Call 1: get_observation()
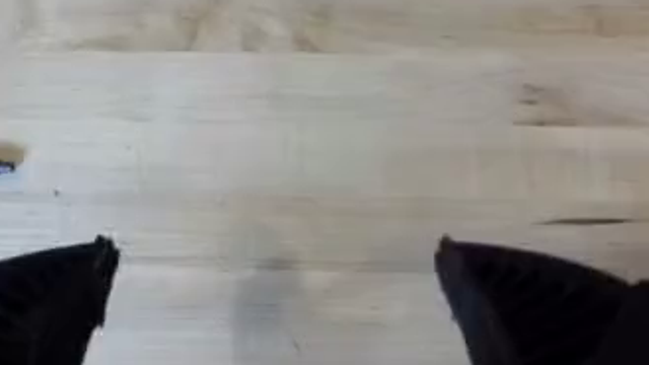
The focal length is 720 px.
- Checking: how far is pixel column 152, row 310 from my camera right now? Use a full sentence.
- The estimated depth of pixel column 152, row 310 from the camera is 436 mm.
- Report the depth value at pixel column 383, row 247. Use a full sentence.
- The image puts pixel column 383, row 247 at a depth of 441 mm.
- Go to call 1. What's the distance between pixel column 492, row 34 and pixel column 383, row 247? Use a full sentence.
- The direct distance between pixel column 492, row 34 and pixel column 383, row 247 works out to 150 mm.
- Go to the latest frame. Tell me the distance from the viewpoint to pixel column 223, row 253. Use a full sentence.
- The camera sees pixel column 223, row 253 at a depth of 441 mm.
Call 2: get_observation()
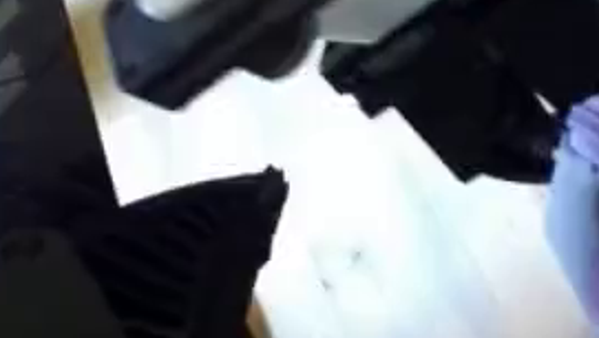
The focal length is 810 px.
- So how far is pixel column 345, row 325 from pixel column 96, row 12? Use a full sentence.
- The distance of pixel column 345, row 325 from pixel column 96, row 12 is about 382 mm.
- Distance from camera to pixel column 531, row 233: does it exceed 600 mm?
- no
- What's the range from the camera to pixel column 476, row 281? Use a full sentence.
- Pixel column 476, row 281 appears at a camera distance of 428 mm.
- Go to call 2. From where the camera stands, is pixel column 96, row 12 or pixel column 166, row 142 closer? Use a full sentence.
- Between pixel column 96, row 12 and pixel column 166, row 142, the lens is nearest to pixel column 166, row 142.
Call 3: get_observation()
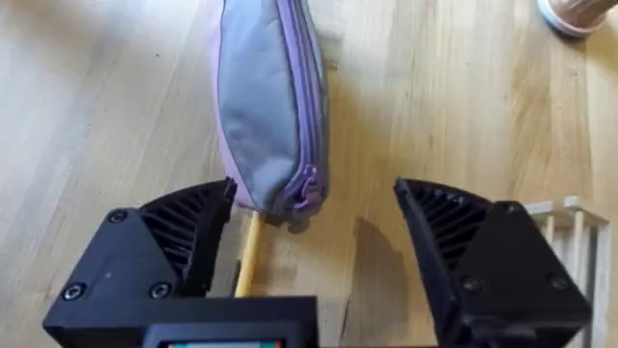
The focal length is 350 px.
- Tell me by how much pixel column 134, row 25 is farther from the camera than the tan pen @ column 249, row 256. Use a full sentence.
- With the tan pen @ column 249, row 256 set to zero depth, pixel column 134, row 25 sits at 44 mm.
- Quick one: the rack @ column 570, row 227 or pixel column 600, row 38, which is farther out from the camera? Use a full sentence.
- Between pixel column 600, row 38 and the rack @ column 570, row 227, the object deeper in the scene is pixel column 600, row 38.
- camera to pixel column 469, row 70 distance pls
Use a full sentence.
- Measured from the camera, pixel column 469, row 70 is 364 mm away.
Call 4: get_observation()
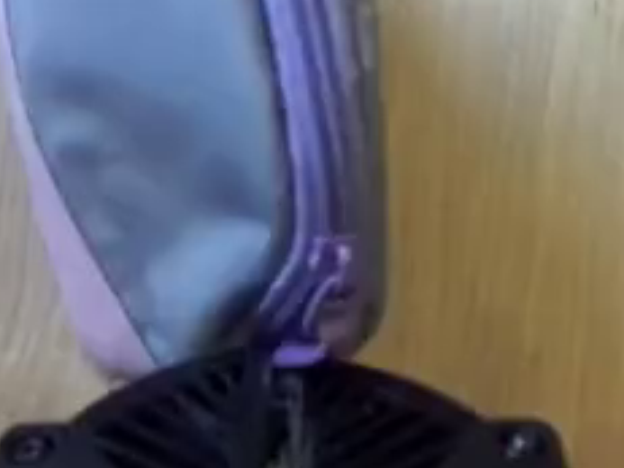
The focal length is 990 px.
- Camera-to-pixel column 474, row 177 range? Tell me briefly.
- The scene depth at pixel column 474, row 177 is 288 mm.
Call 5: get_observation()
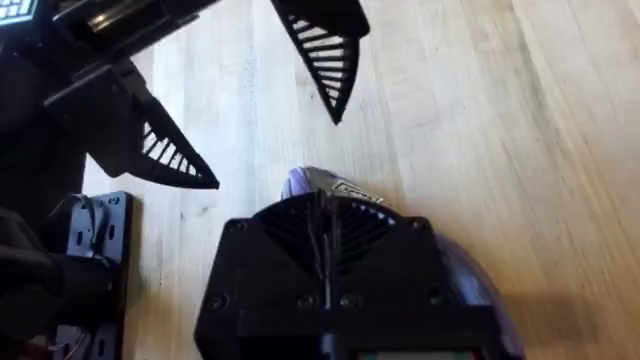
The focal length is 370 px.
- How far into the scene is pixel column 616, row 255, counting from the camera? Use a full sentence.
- From the viewpoint of this photo, pixel column 616, row 255 is 277 mm away.
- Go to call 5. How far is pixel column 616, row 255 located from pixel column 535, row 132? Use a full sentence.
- The real-world distance between pixel column 616, row 255 and pixel column 535, row 132 is approximately 114 mm.
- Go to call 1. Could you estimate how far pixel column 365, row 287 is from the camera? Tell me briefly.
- Pixel column 365, row 287 is at a depth of 438 mm.
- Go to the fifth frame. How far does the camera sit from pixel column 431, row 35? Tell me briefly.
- Pixel column 431, row 35 sits 376 mm from the camera.
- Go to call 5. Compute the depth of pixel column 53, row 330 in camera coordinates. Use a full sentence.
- In camera coordinates, pixel column 53, row 330 has a depth of 357 mm.
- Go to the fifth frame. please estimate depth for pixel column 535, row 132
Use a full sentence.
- From where the picture was taken, pixel column 535, row 132 is about 320 mm away.
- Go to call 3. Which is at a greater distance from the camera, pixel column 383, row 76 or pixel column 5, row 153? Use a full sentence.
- Between pixel column 383, row 76 and pixel column 5, row 153, the object deeper in the scene is pixel column 383, row 76.
